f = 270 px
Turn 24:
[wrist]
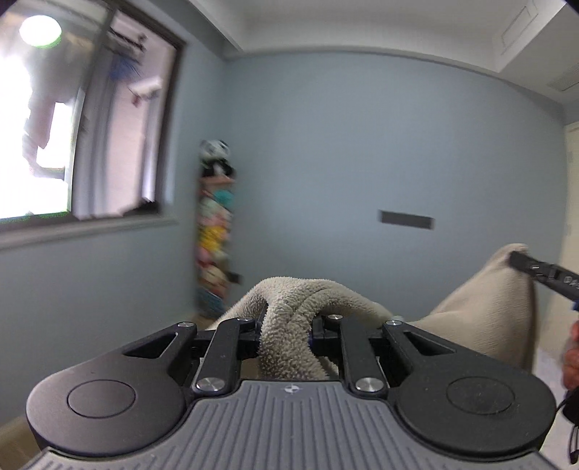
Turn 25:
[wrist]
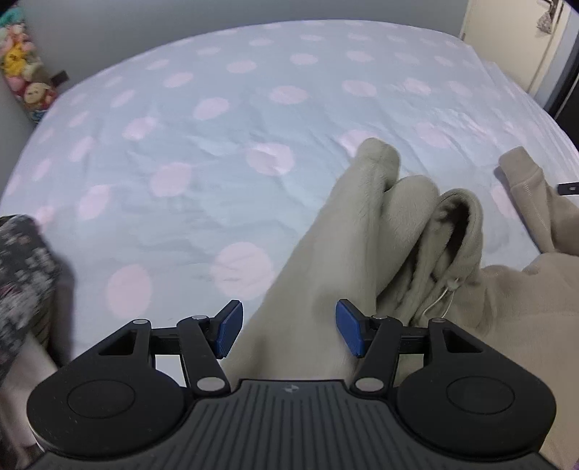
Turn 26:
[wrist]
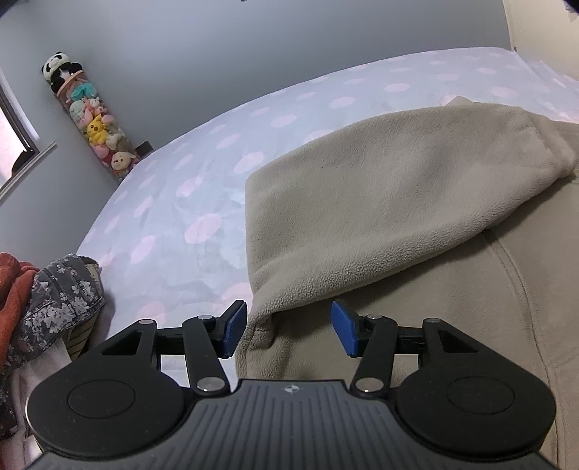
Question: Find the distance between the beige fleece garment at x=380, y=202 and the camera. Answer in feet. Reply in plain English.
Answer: It's roughly 0.8 feet from the lens.

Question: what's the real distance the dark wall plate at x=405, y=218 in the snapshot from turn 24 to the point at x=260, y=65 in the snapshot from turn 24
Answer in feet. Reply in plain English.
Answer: Somewhere around 5.9 feet.

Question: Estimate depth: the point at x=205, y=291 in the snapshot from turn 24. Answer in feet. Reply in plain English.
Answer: The depth is 7.0 feet.

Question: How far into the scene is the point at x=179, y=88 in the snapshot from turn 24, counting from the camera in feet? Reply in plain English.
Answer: I'd say 5.3 feet.

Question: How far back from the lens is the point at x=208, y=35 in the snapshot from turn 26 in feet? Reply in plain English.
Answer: About 4.0 feet.

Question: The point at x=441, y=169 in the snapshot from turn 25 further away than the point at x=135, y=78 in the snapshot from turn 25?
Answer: nope

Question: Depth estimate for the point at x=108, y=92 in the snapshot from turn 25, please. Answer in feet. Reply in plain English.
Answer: 1.6 feet from the camera.

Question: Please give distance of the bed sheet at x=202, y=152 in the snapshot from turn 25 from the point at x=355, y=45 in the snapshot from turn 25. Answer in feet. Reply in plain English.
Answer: About 1.7 feet, straight-line.

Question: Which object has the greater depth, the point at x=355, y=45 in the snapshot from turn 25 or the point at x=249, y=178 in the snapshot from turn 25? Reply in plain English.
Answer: My answer is the point at x=355, y=45 in the snapshot from turn 25.

